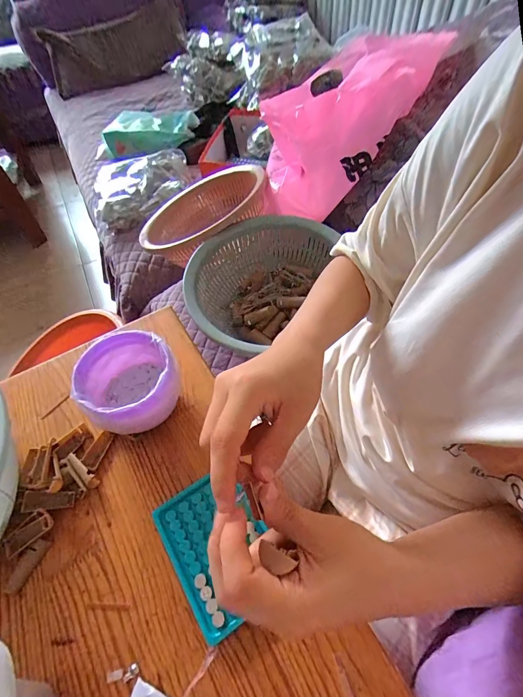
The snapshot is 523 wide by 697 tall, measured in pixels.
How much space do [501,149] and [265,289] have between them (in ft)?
1.38

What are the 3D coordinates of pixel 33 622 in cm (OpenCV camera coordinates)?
(-21.7, 26.0, 32.0)

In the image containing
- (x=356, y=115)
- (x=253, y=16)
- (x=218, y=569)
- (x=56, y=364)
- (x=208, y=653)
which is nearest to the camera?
(x=218, y=569)

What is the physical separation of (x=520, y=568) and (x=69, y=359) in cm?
56.0

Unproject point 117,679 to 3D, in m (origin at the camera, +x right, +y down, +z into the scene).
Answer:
(-0.126, 0.291, 0.296)

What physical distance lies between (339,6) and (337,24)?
46mm

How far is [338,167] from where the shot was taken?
1.991 ft

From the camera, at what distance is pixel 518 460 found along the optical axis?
0.24 meters

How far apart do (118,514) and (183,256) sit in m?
0.44

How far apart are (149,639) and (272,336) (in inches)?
16.44

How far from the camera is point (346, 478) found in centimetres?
41.8

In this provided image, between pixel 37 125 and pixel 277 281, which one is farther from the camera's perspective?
pixel 37 125

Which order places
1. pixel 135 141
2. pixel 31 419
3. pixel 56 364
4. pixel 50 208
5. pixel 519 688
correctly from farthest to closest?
pixel 50 208 > pixel 135 141 > pixel 56 364 > pixel 31 419 > pixel 519 688

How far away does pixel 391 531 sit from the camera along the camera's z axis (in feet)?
1.23

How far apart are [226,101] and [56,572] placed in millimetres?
1230

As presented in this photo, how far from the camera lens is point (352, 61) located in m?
0.62

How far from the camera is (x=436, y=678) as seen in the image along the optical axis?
0.30 meters

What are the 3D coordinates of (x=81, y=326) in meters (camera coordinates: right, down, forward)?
(-0.436, -0.052, 0.819)

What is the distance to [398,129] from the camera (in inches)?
23.35

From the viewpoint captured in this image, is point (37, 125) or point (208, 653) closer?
point (208, 653)

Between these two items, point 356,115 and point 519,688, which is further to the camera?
point 356,115

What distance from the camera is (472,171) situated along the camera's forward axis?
213 millimetres

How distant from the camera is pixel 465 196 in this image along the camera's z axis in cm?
22.4
